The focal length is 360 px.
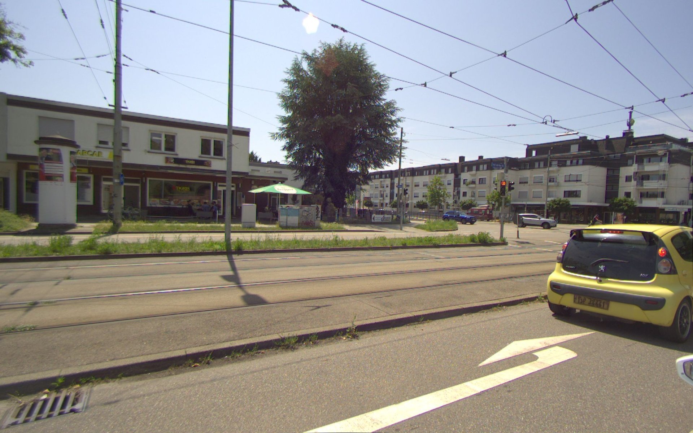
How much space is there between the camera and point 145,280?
6.47 metres

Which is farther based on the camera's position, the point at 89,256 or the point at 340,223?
the point at 340,223

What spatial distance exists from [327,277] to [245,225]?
15.1 m

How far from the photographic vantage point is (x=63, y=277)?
6.59 m

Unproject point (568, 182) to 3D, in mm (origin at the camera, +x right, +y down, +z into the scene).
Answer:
(40190, -6493, 65197)

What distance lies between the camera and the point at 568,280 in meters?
5.25

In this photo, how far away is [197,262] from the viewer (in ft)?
28.4

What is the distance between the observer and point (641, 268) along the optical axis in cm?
454

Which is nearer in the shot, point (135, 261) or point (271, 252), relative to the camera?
point (135, 261)

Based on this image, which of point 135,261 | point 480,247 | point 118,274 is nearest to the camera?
point 118,274

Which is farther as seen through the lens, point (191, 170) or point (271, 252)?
point (191, 170)

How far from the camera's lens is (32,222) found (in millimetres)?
17241

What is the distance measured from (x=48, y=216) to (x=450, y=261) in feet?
58.6

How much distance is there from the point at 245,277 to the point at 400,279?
3.18 metres

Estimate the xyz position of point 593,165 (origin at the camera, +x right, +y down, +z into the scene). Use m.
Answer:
(43.88, -9.23, 63.84)

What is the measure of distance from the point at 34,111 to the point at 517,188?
75.3 m

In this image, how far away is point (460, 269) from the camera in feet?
29.8

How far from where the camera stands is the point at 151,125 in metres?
24.3

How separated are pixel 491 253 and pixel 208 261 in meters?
9.34

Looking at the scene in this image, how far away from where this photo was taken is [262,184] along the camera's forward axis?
93.3ft

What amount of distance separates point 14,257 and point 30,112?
18.7 meters

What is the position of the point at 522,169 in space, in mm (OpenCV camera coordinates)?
(35575, -9817, 72923)

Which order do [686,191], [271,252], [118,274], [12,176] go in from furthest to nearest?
1. [686,191]
2. [12,176]
3. [271,252]
4. [118,274]
